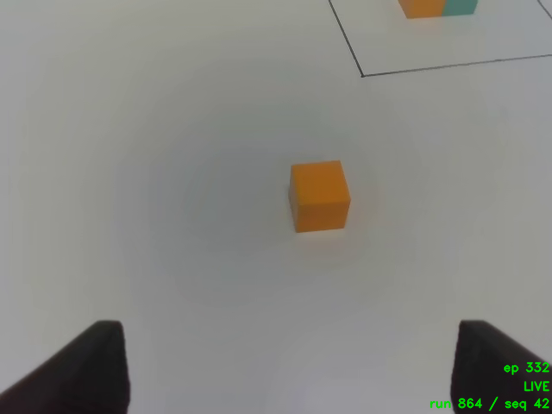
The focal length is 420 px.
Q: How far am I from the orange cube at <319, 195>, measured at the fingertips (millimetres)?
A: 199
